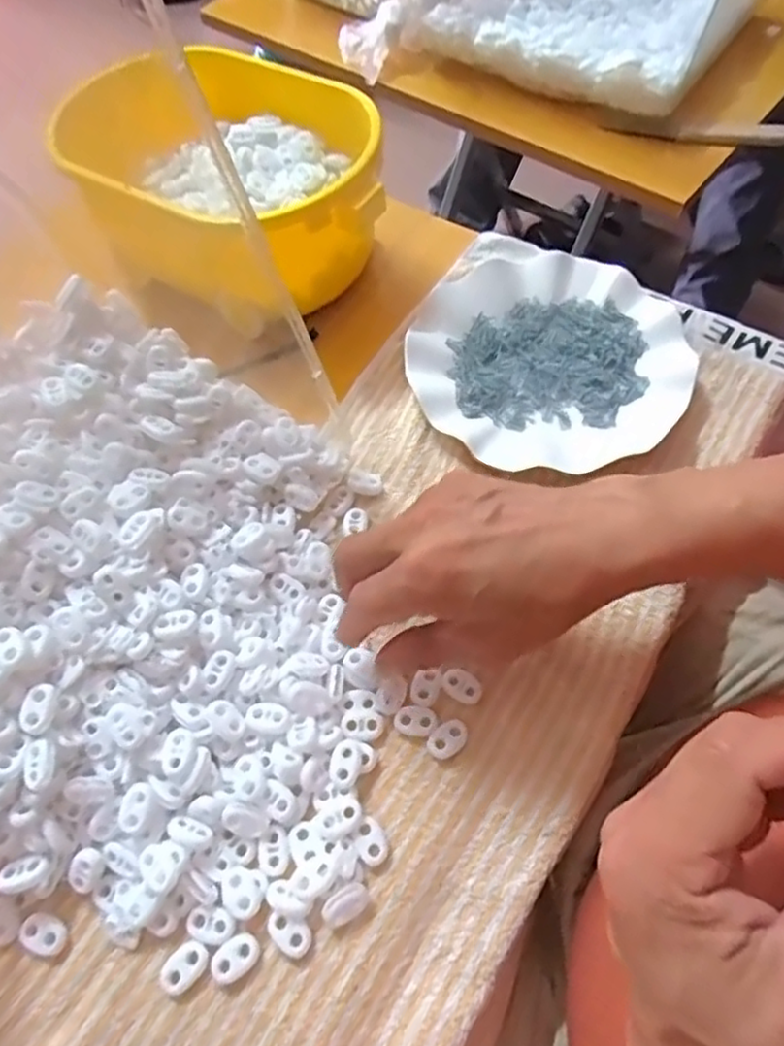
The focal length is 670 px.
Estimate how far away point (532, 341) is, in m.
0.450
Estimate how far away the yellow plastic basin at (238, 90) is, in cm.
49.4
